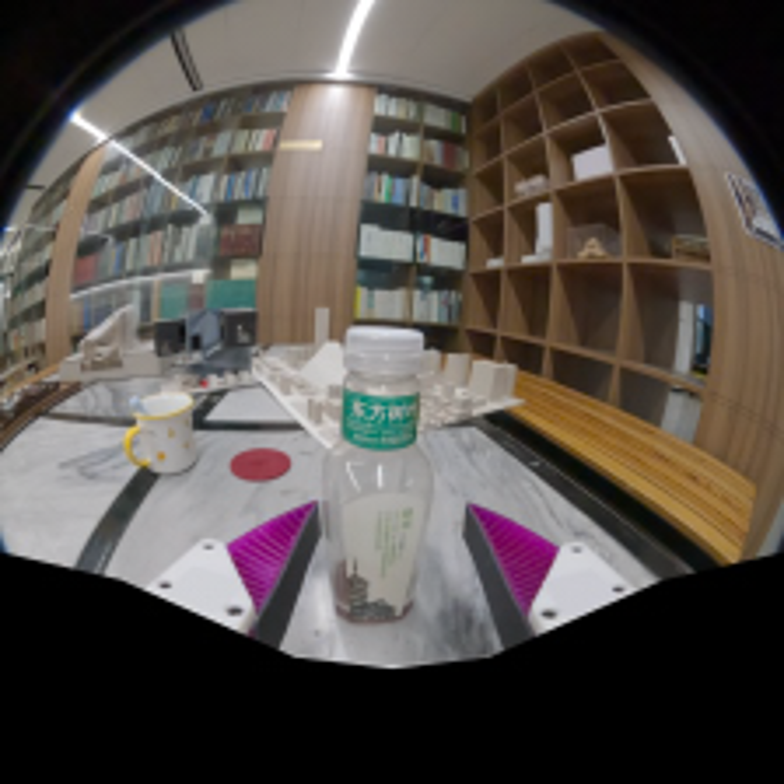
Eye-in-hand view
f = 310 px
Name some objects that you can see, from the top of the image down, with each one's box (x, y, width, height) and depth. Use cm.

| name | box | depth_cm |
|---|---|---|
| wooden bookshelf | [354, 88, 150, 262] | 226.9 |
| book | [234, 206, 28, 18] | 210.8 |
| book | [228, 259, 31, 21] | 213.8 |
| clear plastic bottle | [322, 329, 112, 294] | 14.5 |
| white architectural model | [256, 343, 266, 105] | 78.8 |
| white mug | [122, 392, 74, 84] | 31.3 |
| red round coaster | [231, 448, 59, 35] | 39.8 |

